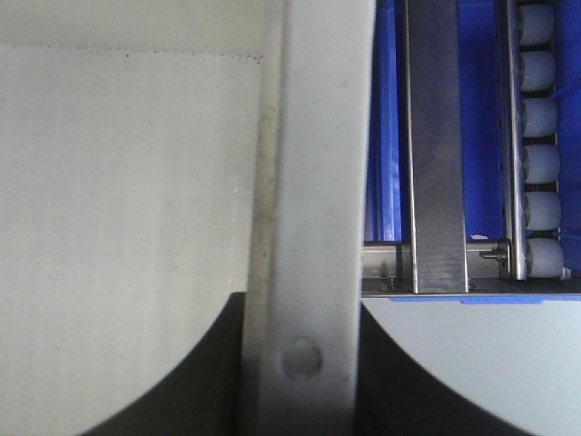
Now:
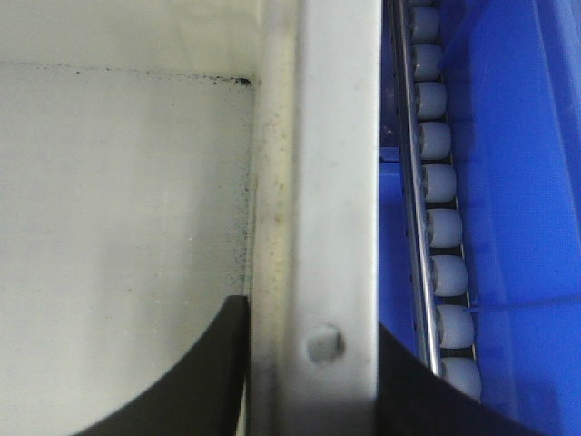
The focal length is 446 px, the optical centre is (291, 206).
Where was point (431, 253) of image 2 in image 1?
[520, 50]
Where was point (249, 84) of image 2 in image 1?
out of view
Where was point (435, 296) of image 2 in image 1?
[520, 90]
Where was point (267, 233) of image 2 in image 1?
moved
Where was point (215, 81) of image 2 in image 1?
out of view
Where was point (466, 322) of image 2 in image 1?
[549, 110]
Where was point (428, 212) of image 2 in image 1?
[519, 8]
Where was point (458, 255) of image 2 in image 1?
[548, 49]
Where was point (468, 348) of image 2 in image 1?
[550, 134]
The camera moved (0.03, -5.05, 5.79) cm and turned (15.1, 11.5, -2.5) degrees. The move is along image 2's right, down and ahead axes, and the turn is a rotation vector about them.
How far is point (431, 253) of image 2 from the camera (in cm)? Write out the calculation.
In image 1: (520, 50)
Lens distortion: small
Without the rotation = (520, 50) rotated by (-15.1, -11.5, 2.5) degrees = (411, 187)
Disparity in y = 187 - 253 = -66 px
Pixels from centre = 187 - 206 = -19 px
Depth = (focal length * move down - pixels from centre * move ahead) / disparity = (446 * (-5.05) - (-19) * 5.79) / (-66) = (-2252.3 - (-110.01)) / (-66) = -2142.29 / (-66) = 32.5 cm
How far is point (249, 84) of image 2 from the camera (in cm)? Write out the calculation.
In image 1: out of view, so can't triangulate
Estimated depth: about 30.0 cm
